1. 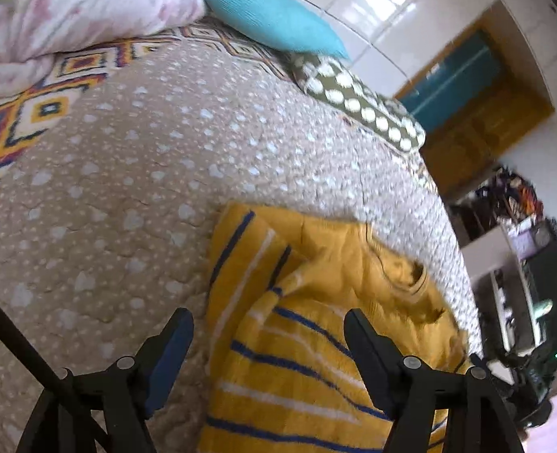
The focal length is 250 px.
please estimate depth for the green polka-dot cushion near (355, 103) 521 mm.
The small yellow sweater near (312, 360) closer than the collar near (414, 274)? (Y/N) Y.
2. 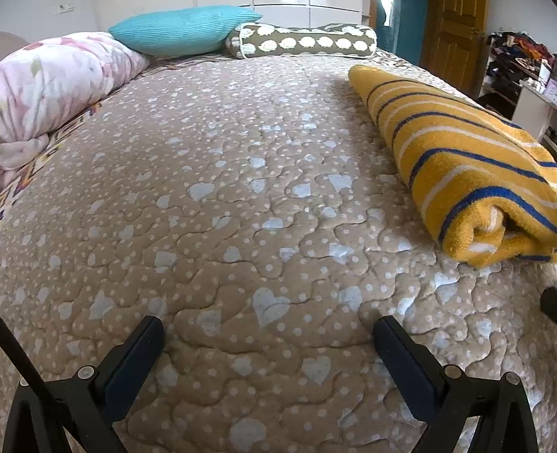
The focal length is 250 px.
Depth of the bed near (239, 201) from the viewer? 156 mm.
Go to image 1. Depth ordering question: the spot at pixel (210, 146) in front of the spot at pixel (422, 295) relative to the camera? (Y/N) Y.
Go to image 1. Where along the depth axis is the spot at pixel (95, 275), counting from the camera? 126 mm.
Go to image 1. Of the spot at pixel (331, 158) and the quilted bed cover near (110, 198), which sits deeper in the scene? The spot at pixel (331, 158).
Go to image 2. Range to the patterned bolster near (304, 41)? 519 mm.
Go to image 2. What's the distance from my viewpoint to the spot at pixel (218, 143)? 210 mm.
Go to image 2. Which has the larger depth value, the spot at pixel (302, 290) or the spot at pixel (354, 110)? The spot at pixel (354, 110).
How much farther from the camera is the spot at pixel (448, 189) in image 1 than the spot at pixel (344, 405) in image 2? 2127 mm.
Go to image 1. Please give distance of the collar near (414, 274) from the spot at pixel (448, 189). 2544 mm.
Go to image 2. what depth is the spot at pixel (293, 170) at 178 mm.
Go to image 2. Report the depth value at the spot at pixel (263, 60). 470 mm.
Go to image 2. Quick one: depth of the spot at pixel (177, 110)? 284 mm.
